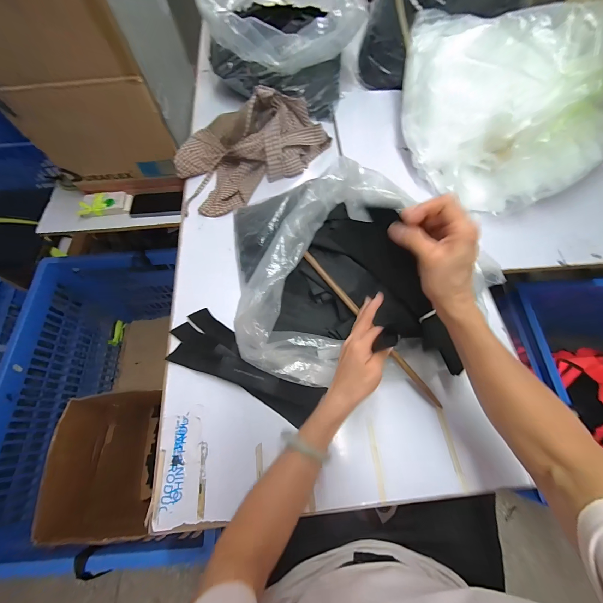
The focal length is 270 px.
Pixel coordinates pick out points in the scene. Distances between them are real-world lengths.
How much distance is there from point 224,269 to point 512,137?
588 millimetres

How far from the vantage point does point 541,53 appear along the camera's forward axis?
1.529 feet

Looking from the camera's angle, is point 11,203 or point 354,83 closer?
point 354,83

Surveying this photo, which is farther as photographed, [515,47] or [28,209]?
[28,209]

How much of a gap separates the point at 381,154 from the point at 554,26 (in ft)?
1.15

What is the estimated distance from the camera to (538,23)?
0.46 metres

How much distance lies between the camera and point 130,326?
1.24 meters

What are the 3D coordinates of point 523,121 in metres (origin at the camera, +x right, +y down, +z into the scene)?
(0.382, -0.310, 0.462)

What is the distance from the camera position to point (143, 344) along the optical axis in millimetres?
1260

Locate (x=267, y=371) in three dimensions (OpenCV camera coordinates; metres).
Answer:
(-0.055, 0.114, 0.437)

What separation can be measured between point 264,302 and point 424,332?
272 millimetres

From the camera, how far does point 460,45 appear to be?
504mm

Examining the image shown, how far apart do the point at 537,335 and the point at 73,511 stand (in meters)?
1.34

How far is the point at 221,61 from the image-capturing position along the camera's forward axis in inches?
27.50

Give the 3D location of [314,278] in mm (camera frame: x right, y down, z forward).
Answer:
(23, -43, 489)

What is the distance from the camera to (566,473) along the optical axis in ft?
0.82

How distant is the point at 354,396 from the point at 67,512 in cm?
85.5

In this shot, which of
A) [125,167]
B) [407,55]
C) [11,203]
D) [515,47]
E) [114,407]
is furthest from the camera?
[11,203]

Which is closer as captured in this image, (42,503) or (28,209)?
(42,503)

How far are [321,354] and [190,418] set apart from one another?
23.7 cm

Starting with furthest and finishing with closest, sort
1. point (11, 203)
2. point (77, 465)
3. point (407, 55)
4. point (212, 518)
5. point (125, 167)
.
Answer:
1. point (11, 203)
2. point (77, 465)
3. point (125, 167)
4. point (407, 55)
5. point (212, 518)

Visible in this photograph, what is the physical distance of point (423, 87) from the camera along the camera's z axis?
0.53m

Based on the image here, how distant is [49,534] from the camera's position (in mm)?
621
